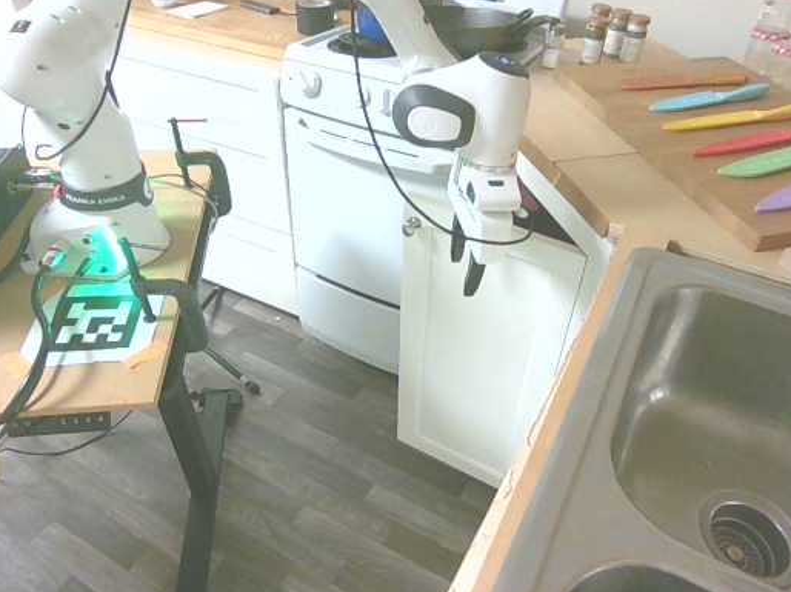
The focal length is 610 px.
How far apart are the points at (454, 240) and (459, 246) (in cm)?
1.6
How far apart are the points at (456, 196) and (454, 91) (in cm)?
20.6
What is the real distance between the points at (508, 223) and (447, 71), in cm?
21.2
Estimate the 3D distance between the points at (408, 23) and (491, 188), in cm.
25.1
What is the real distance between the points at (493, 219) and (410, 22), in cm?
29.0
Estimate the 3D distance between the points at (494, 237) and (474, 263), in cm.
8.6
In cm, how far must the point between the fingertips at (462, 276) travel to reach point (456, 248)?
4.7
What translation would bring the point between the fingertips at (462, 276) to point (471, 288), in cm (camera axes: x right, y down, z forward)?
1.1, 1.8, -4.2
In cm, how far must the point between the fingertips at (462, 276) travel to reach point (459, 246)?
4.9
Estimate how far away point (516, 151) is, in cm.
82.0
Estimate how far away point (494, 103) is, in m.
0.759
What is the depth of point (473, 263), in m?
0.887
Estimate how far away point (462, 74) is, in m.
0.759
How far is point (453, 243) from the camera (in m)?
0.980
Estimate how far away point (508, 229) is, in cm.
81.1
